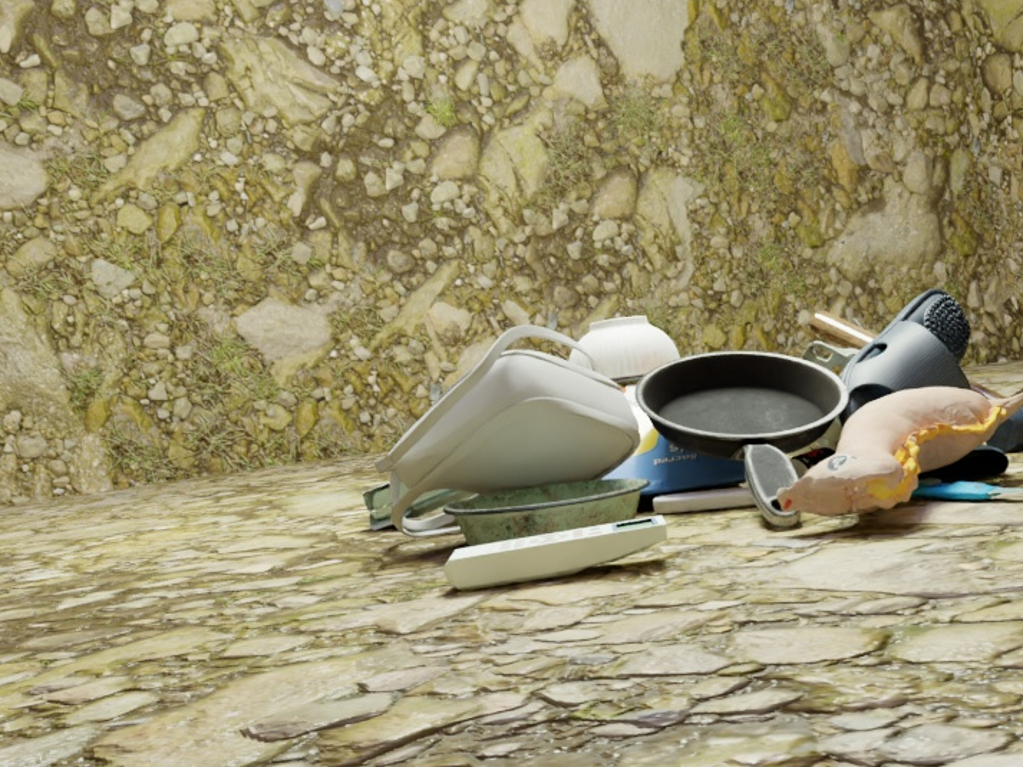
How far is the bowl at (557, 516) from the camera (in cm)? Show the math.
Opposite edges: (445, 511), (647, 482)
Real size across the view: about 15.4 cm
Size in pixels = sqrt((647 - 445)^2 + (511 - 482)^2) = 204 px
Focal length: about 1320 px
Distance from the camera = focal length * real size / size in pixels = 1320 * 15.4 / 204 = 99.6 cm
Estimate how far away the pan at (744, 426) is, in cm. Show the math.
Opposite edges: (636, 389), (798, 521)
Real size across the view: about 17.2 cm
Size in pixels = sqrt((798 - 636)^2 + (521 - 389)^2) = 209 px
Distance from the camera = focal length * real size / size in pixels = 1320 * 17.2 / 209 = 108.6 cm
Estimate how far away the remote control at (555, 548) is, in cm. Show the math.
Opposite edges: (444, 572), (666, 535)
Real size across the view: about 14.4 cm
Size in pixels = sqrt((666 - 444)^2 + (572 - 535)^2) = 225 px
Distance from the camera = focal length * real size / size in pixels = 1320 * 14.4 / 225 = 84.5 cm
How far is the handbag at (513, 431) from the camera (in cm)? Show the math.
Opposite edges: (587, 353), (406, 535)
Real size across the view: about 21.2 cm
Size in pixels = sqrt((587 - 406)^2 + (535 - 353)^2) = 257 px
Distance from the camera = focal length * real size / size in pixels = 1320 * 21.2 / 257 = 108.9 cm
